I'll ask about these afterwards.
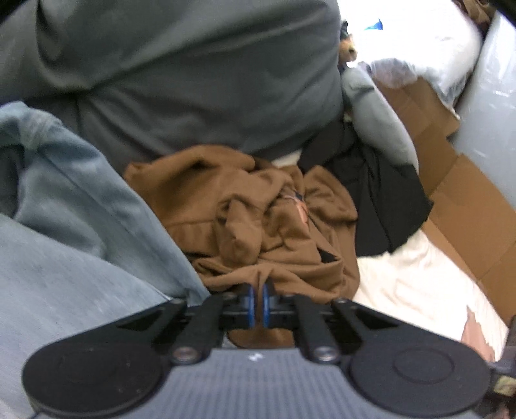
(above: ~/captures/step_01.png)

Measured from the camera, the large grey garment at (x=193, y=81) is 25.0 centimetres away.
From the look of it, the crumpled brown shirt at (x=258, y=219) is 24.0 centimetres from the camera.
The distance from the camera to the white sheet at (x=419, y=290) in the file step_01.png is 35.2 centimetres.
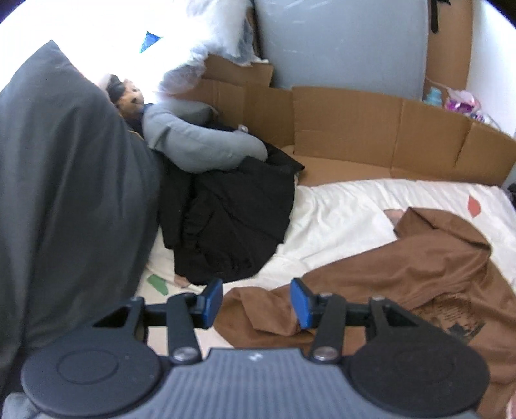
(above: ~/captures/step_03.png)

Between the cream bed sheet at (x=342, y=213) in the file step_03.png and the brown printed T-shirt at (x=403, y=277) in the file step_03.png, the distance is 19.7 centimetres.
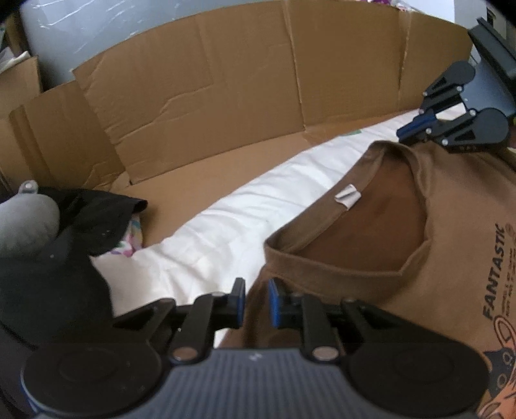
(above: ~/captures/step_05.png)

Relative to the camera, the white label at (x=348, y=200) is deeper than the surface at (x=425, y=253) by 5.0 centimetres.
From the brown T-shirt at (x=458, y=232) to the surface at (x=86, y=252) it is 34.1 centimetres.
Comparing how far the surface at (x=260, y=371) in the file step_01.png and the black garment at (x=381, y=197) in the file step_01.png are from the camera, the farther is the black garment at (x=381, y=197) in the file step_01.png.
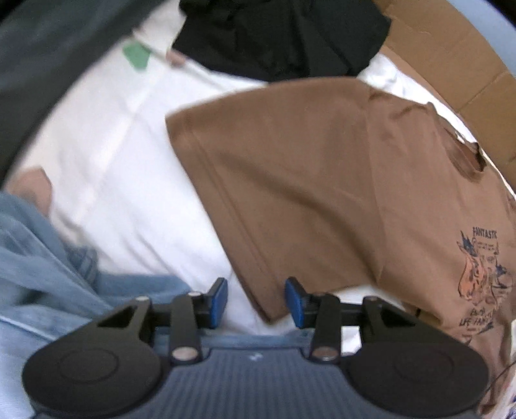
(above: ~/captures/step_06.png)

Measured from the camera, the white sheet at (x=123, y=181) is 16.3 centimetres away.
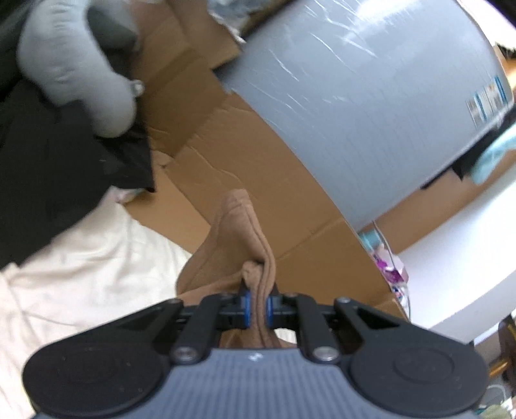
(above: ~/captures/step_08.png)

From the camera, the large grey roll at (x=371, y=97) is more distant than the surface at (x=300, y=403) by 27.7 centimetres.
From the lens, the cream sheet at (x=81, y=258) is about 21.5 centimetres away.
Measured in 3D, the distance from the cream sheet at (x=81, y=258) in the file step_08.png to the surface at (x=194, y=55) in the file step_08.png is 35.0 centimetres.
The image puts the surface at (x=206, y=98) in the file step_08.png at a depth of 36.4 centimetres.
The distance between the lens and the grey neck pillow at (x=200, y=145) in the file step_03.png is 42.4 centimetres.
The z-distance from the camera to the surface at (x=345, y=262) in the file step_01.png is 31.4 centimetres.
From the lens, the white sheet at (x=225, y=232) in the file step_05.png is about 23.1 centimetres away.
